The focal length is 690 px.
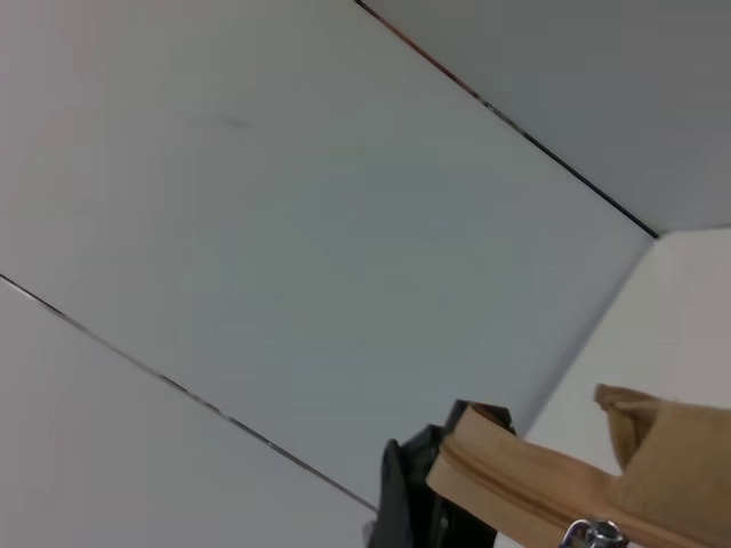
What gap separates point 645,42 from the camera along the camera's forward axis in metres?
0.51

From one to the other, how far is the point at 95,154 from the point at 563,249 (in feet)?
1.55

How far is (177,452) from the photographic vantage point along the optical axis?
668 millimetres

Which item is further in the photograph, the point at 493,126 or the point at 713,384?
the point at 493,126

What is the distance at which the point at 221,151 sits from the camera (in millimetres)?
660

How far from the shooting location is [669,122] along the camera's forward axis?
1.871 feet

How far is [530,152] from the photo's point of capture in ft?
2.37

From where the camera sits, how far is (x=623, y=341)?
2.154 ft

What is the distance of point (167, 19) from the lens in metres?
0.64

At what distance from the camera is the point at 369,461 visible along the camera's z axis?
2.326 ft

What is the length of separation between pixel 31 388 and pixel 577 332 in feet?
1.77

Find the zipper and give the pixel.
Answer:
(594, 533)

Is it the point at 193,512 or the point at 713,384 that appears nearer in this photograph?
the point at 713,384

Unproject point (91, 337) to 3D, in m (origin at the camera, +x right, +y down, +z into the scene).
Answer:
(-0.261, 0.057, 0.646)

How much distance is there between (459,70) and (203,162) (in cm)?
26.9

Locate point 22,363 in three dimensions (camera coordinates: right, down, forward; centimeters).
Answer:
(-31.7, 8.0, 63.1)

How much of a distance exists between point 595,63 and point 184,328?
43.4cm
